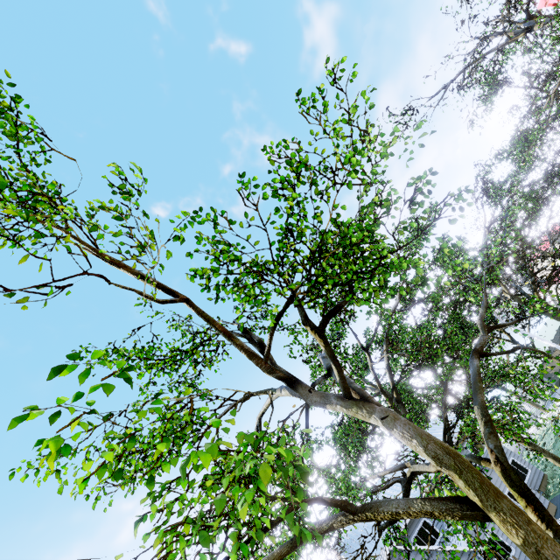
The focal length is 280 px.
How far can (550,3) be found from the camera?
20.6 feet

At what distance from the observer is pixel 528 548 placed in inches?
141

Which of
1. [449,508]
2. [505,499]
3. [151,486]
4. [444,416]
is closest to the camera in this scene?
[151,486]

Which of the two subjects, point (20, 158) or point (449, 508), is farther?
point (20, 158)

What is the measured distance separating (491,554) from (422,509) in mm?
4275

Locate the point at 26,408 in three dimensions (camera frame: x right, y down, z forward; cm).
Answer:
(-183, 92, 202)

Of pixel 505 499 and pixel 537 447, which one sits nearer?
pixel 505 499

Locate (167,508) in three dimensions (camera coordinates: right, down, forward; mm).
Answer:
(-1181, 2404, 2941)

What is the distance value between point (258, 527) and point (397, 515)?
2746 millimetres

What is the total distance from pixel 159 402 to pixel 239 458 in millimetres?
1085

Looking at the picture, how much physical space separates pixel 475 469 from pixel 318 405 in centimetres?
282

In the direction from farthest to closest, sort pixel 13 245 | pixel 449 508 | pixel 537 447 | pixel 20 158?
1. pixel 537 447
2. pixel 13 245
3. pixel 20 158
4. pixel 449 508

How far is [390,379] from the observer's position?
15227 millimetres

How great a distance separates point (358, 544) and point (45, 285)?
29202mm

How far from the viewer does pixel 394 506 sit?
4.69 m

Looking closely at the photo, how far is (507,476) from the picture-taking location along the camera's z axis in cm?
439

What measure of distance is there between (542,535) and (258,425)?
320 inches

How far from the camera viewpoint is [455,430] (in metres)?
25.5

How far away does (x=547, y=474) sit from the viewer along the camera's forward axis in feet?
76.1

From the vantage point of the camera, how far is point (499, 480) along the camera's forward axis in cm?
2012

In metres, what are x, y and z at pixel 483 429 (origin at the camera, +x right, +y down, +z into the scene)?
(3.64, 2.67, 5.01)

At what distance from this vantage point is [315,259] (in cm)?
625

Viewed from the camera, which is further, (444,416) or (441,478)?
(444,416)
